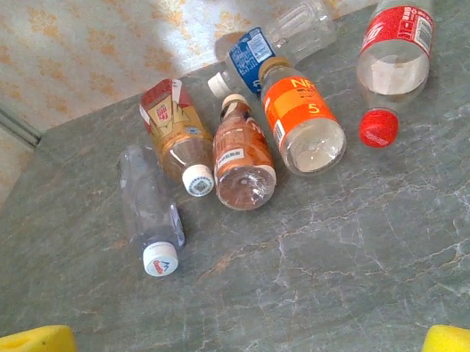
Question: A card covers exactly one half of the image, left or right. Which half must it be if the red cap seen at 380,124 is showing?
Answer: left

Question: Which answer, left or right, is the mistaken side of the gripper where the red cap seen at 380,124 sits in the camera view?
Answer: left

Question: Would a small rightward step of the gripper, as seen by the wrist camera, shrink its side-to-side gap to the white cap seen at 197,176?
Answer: no

